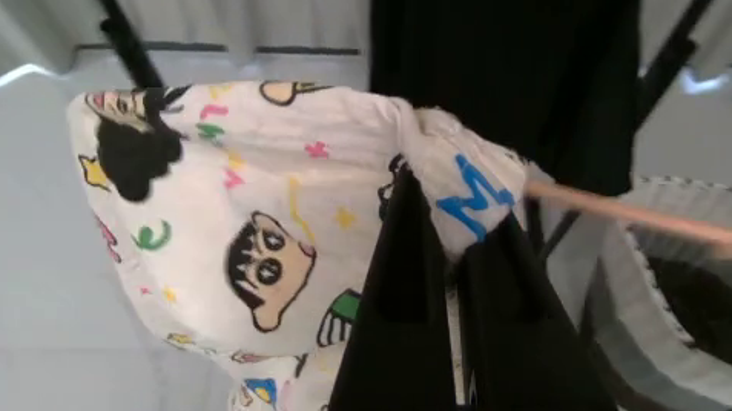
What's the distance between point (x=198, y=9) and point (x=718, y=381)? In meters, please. 1.46
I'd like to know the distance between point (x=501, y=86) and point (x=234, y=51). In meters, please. 1.16
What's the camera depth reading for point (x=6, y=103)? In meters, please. 1.48
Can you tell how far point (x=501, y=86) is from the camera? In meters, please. 0.52
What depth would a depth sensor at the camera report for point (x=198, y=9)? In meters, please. 1.41
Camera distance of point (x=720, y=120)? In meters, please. 1.42
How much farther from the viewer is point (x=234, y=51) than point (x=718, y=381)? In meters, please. 0.78
